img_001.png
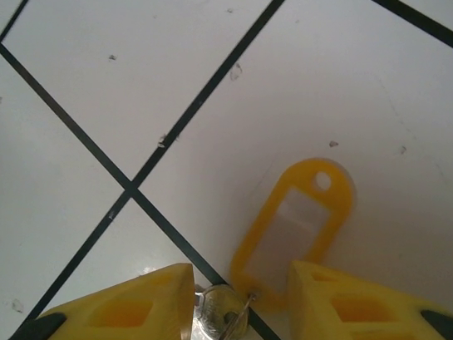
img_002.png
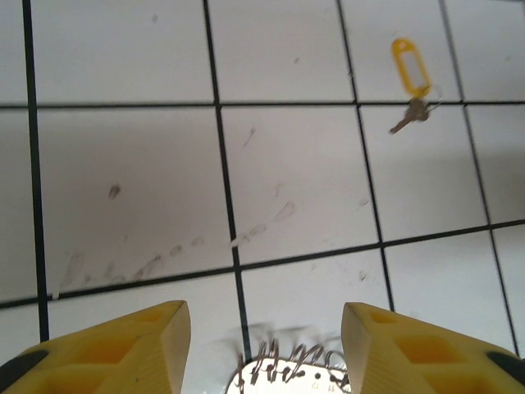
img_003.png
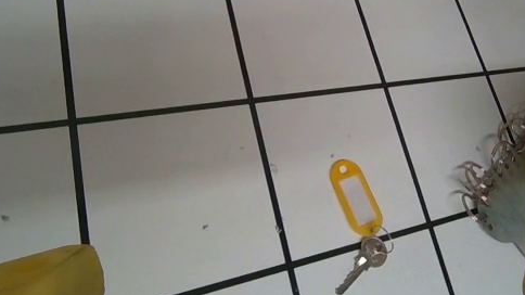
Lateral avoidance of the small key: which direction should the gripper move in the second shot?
left
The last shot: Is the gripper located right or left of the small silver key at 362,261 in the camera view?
left
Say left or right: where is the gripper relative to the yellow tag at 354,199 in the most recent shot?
left
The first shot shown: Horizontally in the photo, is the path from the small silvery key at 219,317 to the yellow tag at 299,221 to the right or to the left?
right
